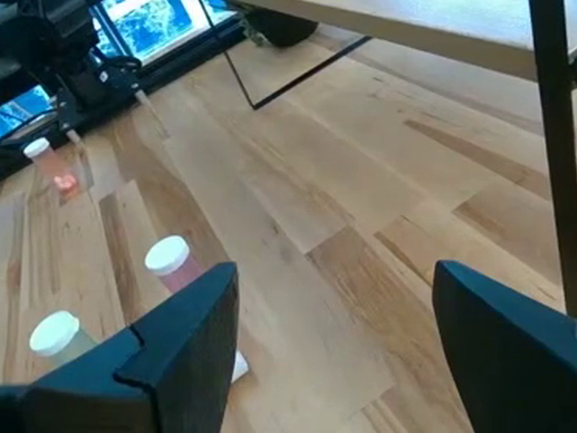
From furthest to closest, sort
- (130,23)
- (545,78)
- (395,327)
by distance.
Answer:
(130,23), (395,327), (545,78)

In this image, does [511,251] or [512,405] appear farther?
[511,251]

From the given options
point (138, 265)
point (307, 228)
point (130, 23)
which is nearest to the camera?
point (307, 228)

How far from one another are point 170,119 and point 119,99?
0.13 meters

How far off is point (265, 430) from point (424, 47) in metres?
0.20

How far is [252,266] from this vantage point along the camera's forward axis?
0.36 m

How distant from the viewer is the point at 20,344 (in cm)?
39.5

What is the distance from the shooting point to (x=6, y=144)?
69.9 cm

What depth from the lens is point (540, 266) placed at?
0.883 feet

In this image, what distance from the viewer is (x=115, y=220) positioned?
48.5cm

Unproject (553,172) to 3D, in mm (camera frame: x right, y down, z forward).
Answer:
(89, -15, 166)

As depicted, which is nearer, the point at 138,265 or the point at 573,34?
the point at 573,34

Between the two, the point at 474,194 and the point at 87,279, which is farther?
the point at 87,279

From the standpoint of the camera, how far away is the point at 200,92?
0.65 meters

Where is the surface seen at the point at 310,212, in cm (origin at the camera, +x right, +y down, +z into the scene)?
(1.6, -0.3, 38.0)

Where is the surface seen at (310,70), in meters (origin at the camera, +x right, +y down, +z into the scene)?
(0.025, -0.168, 0.570)

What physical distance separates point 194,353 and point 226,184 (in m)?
0.39

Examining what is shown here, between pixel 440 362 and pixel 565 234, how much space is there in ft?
0.33

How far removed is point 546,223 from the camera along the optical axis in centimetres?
28.8

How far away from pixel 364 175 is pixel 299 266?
3.75 inches

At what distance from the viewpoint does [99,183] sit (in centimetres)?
55.9

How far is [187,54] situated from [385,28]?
1.909ft

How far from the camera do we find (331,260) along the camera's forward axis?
334 millimetres
